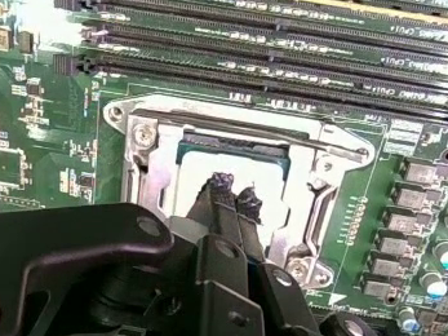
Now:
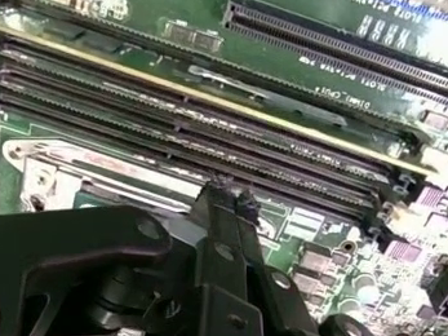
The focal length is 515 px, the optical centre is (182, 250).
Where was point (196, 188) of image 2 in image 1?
[293, 119]
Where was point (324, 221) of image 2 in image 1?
[422, 132]
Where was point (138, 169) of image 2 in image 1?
[235, 110]
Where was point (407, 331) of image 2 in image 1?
out of view
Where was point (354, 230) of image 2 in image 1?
out of view
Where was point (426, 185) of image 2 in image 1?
out of view
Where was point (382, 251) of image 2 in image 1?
out of view
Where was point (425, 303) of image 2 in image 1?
out of view
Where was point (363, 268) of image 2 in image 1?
out of view
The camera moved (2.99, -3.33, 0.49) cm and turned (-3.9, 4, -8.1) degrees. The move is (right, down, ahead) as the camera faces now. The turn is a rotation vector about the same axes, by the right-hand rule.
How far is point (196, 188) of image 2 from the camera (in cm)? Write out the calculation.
Same point in image 1: (293, 119)
Lens distortion: small
Without the rotation = (293, 119) rotated by (3.9, -4, 8.1) degrees = (278, 98)
Parallax in y = 98 - 188 = -90 px
Pixels from centre = 98 - 250 = -152 px
Depth = (focal length · move down - pixels from centre · move ahead) / parallax = (515 · (-3.33) - (-152) · 0.49) / (-90) = (-1714.95 - (-74.48)) / (-90) = -1640.47 / (-90) = 18.2 cm
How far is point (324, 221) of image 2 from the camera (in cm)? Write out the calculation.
Same point in image 1: (422, 132)
Lens distortion: small
Without the rotation = (422, 132) rotated by (3.9, -4, 8.1) degrees = (399, 131)
Parallax in y = 131 - 221 = -90 px
Pixels from centre = 131 - 250 = -119 px
Depth = (focal length · move down - pixels from centre · move ahead) / parallax = (515 · (-3.33) - (-119) · 0.49) / (-90) = (-1714.95 - (-58.31)) / (-90) = -1656.64 / (-90) = 18.4 cm
